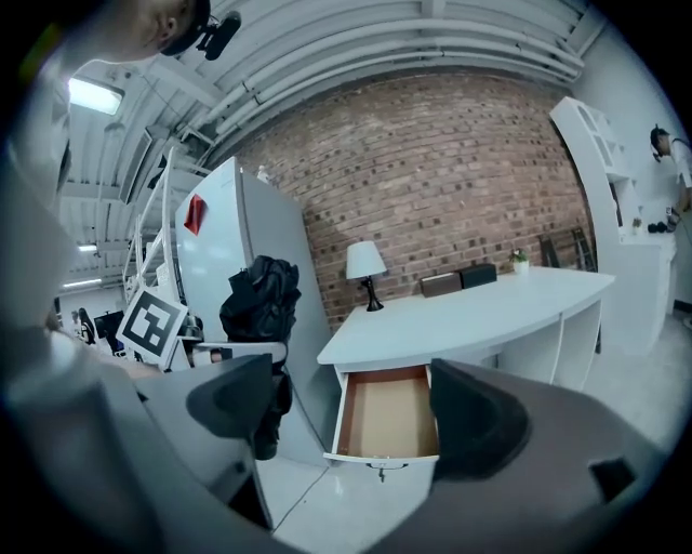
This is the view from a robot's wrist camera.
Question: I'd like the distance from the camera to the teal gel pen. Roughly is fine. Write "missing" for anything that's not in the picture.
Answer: missing

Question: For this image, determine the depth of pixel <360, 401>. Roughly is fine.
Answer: 528 millimetres.

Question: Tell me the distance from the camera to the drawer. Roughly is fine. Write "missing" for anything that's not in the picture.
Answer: 440 millimetres.

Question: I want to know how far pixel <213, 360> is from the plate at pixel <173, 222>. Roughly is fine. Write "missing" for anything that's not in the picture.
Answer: missing

